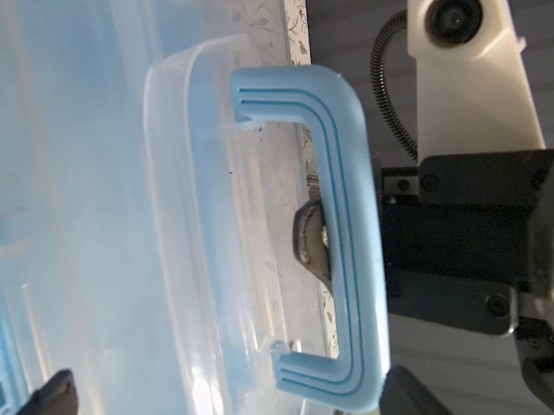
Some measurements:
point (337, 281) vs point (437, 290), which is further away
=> point (437, 290)
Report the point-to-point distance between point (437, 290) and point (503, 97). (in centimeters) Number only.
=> 8.1
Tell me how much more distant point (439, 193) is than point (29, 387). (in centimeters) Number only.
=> 5.2
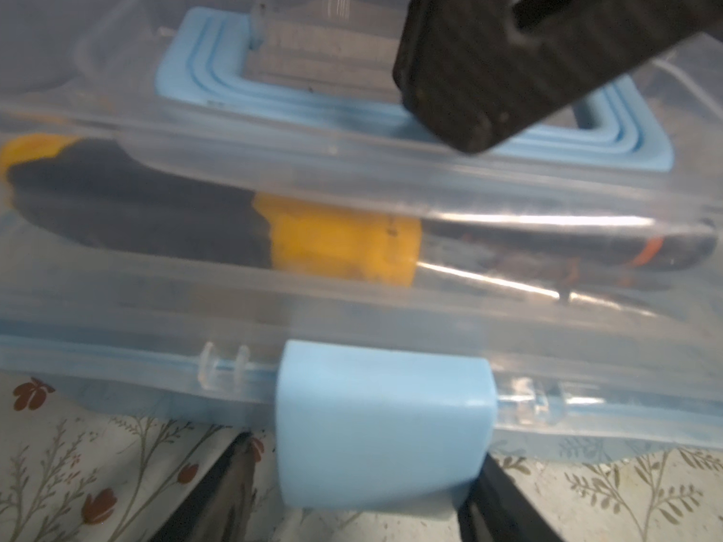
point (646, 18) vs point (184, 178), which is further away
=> point (184, 178)
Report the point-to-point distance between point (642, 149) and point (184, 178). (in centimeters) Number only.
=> 9.9
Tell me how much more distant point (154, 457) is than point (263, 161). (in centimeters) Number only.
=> 6.7
